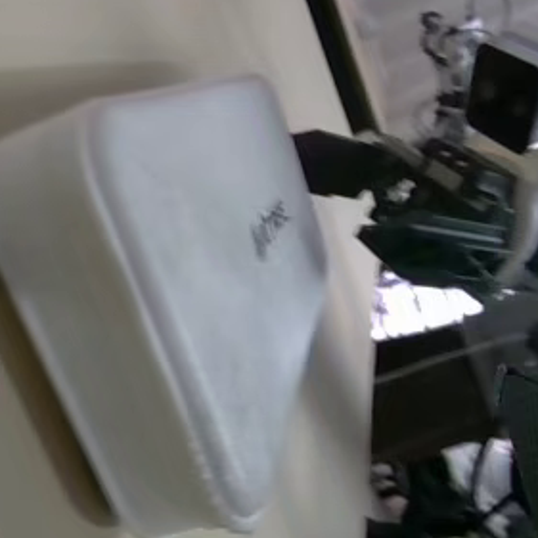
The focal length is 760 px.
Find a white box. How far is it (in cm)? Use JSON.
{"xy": [146, 224], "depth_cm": 12.8}
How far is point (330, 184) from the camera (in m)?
0.340
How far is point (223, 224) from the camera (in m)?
0.167
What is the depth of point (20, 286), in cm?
13.2
